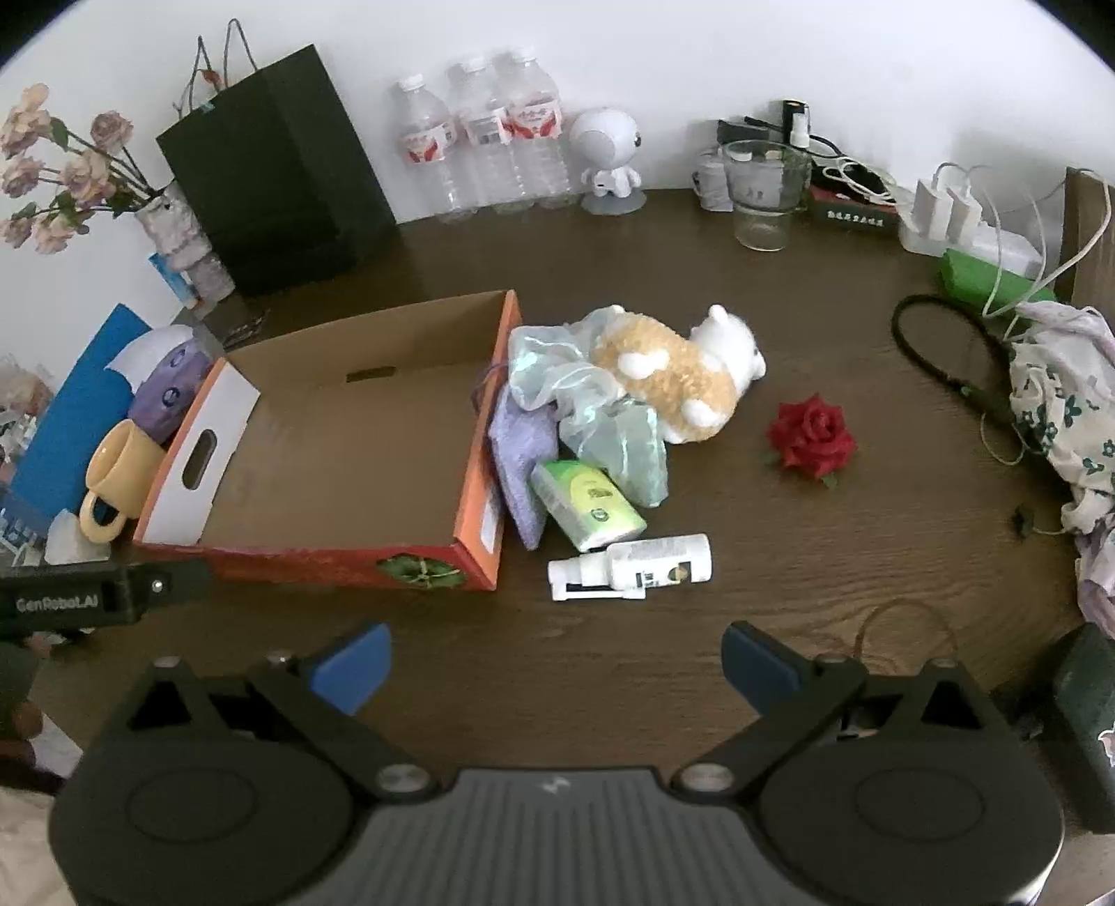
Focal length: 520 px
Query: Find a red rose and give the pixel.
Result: column 812, row 436
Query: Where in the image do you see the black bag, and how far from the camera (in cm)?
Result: column 279, row 168, 47 centimetres
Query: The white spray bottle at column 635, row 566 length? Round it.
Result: 10 centimetres.
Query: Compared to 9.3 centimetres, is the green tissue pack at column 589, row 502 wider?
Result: No.
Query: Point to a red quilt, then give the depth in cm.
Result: Red quilt not found.
